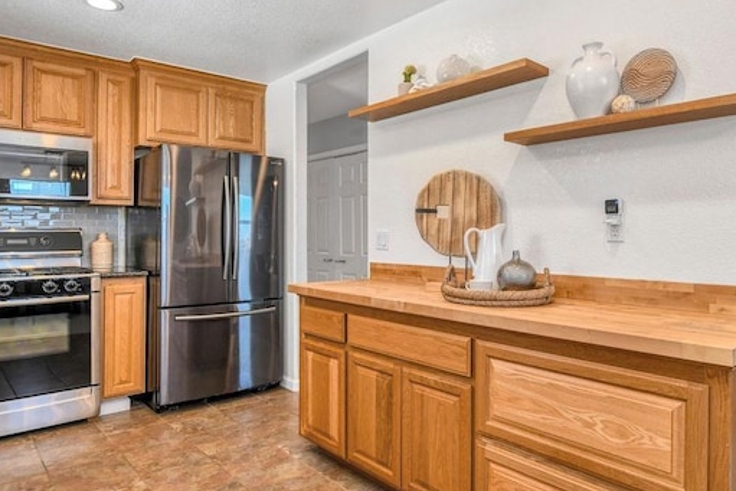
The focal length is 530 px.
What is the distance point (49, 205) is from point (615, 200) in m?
3.50

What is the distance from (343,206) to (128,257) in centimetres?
206

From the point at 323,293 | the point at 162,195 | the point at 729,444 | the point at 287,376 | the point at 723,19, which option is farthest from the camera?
the point at 287,376

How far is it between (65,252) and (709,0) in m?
3.85

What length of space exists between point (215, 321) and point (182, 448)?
90cm

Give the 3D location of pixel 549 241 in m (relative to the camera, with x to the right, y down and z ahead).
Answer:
(0.78, -0.02, 2.21)

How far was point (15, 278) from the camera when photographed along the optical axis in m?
3.08

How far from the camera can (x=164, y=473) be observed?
8.63ft

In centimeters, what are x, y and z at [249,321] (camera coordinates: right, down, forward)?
(-82, 53, 375)

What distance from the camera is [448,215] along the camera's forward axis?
2642 millimetres

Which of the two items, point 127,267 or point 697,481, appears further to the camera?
point 127,267

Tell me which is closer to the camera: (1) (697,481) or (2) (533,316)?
(1) (697,481)

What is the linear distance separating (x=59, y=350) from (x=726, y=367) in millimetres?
3385

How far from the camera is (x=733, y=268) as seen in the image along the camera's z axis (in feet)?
5.51

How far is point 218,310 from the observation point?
362cm

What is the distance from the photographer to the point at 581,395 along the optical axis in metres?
1.52

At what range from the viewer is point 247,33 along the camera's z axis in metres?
3.12

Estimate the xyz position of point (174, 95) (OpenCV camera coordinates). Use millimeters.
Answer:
(-1373, -1071, 3787)

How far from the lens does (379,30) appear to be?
308 cm

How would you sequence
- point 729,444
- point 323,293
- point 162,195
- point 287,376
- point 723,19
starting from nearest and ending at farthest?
1. point 729,444
2. point 723,19
3. point 323,293
4. point 162,195
5. point 287,376

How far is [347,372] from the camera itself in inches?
96.6

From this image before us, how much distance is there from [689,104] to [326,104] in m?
3.75
